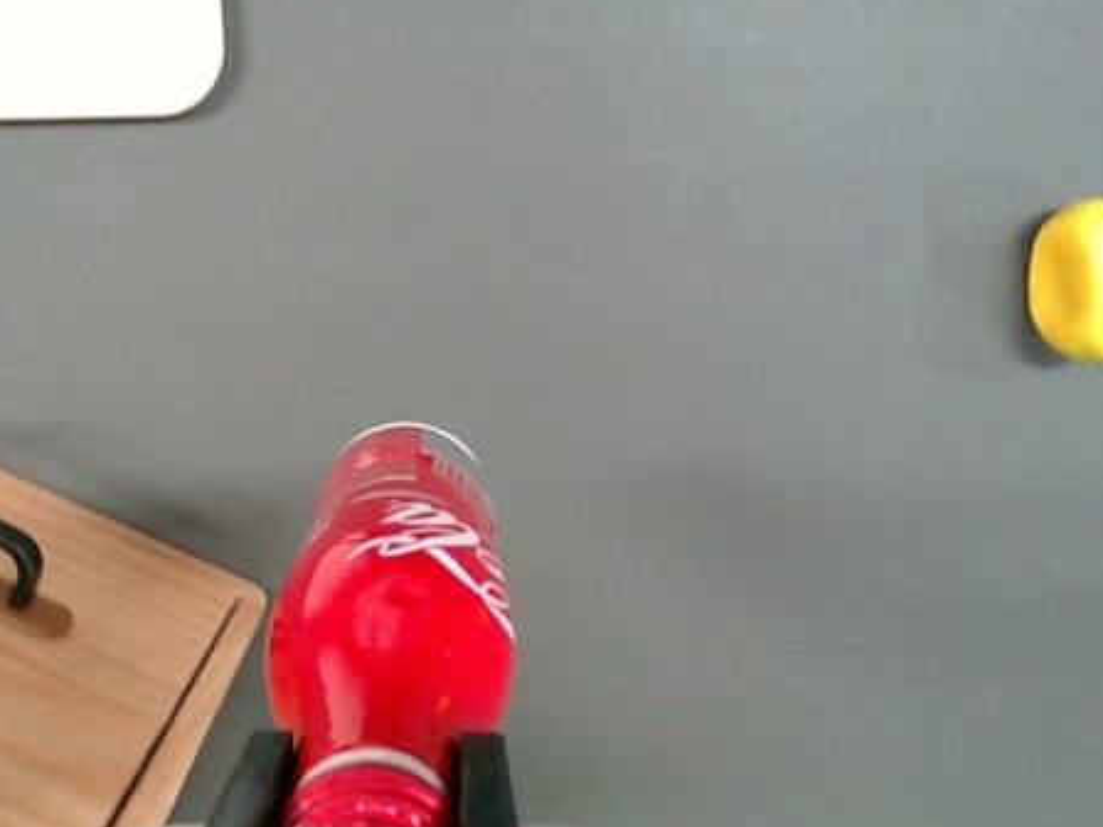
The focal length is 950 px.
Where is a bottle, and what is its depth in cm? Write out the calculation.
Position in the image: (392, 633)
Endpoints: (276, 716), (498, 716)
Span in pixels = 498 - 276 = 222 px
Physical span: about 4.1 cm
Depth = focal length * physical span / span in pixels = 950 * 4.1 / 222 = 17.5 cm
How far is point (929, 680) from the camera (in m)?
0.574
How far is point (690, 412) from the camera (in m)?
0.530
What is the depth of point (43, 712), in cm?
36.9
